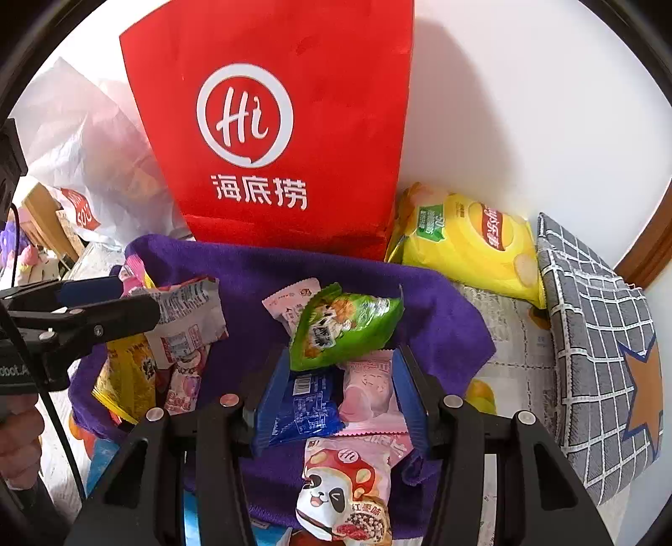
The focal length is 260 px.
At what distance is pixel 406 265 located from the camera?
0.762 feet

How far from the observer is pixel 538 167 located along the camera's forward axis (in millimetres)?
214

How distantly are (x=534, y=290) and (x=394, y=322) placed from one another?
180mm

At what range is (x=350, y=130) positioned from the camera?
0.137 metres

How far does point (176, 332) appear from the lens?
0.160m

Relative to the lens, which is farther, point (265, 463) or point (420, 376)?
point (265, 463)

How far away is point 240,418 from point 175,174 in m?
0.233

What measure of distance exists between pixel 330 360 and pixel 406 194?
7.87 inches

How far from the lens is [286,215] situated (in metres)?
0.207

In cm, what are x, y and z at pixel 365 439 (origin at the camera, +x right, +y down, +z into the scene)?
(1.4, 9.1, 13.3)

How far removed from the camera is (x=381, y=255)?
22.5 cm

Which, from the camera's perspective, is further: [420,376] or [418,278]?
[418,278]

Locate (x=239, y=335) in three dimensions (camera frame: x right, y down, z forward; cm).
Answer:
(-8.9, 4.3, 21.0)

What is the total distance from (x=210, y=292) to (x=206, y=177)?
0.339 ft

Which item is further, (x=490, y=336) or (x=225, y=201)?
(x=225, y=201)

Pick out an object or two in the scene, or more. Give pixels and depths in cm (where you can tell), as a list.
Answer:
- panda-printed packet [344,491]: 10.1 cm
- yellow chip bag [470,243]: 22.4 cm
- grey checked cloth [597,344]
- tabletop [512,348]: 20.0 cm
- blue packet [302,407]: 15.0 cm

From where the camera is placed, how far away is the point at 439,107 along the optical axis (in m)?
0.201

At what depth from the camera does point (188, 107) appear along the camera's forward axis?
136mm
